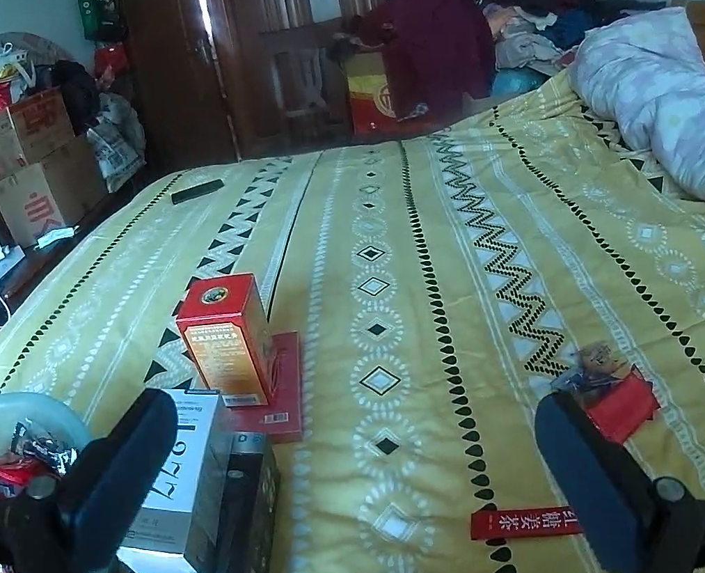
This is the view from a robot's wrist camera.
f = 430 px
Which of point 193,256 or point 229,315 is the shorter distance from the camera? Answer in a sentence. For point 193,256 versus point 229,315, closer to the camera is point 229,315.
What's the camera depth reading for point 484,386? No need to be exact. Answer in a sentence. Along the camera's viewing axis, point 484,386 is 483 mm out.
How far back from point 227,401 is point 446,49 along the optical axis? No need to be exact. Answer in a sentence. The camera's distance to point 446,49 is greater than its distance to point 227,401 by 962 mm.
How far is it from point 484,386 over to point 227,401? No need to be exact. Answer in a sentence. From point 484,386 to point 227,401 it is 304 mm.
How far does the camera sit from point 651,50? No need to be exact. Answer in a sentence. The z-distance from the camera to point 651,50 is 812 mm.
